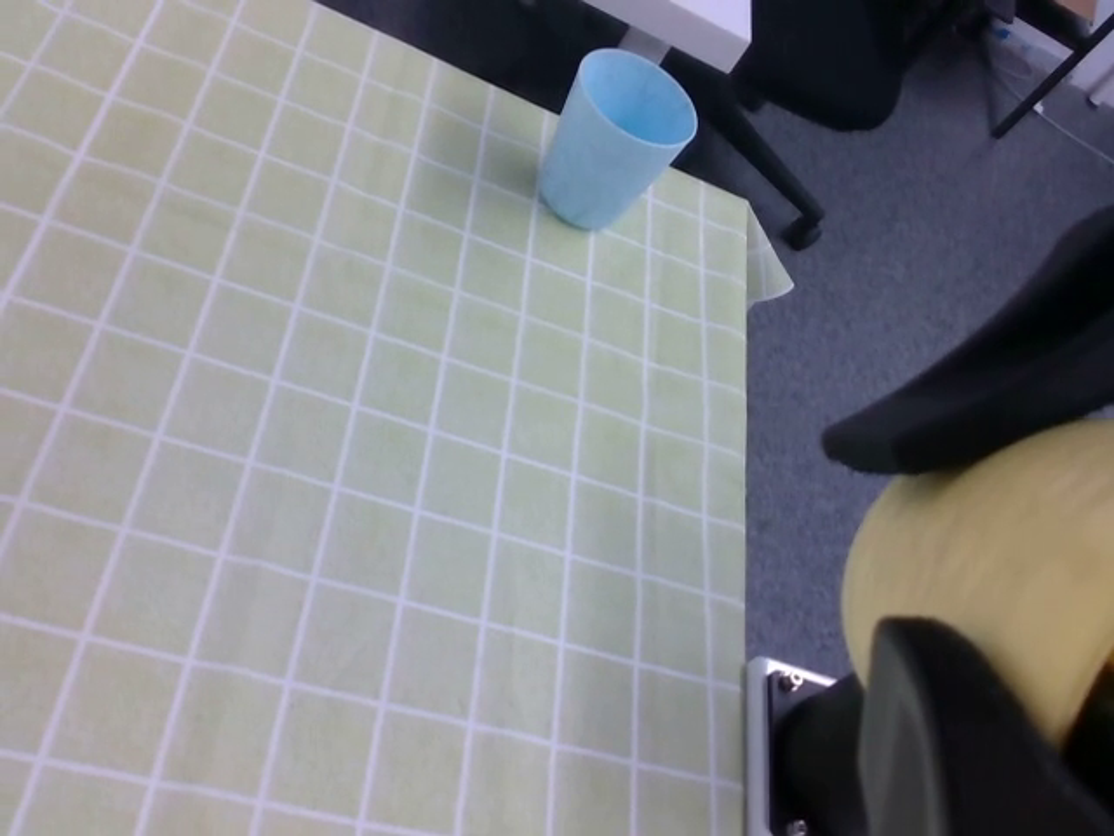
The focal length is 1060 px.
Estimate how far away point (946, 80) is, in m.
3.186
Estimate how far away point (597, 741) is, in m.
0.506
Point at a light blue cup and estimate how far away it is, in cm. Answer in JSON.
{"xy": [629, 117], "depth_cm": 71.4}
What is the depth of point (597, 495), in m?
0.595
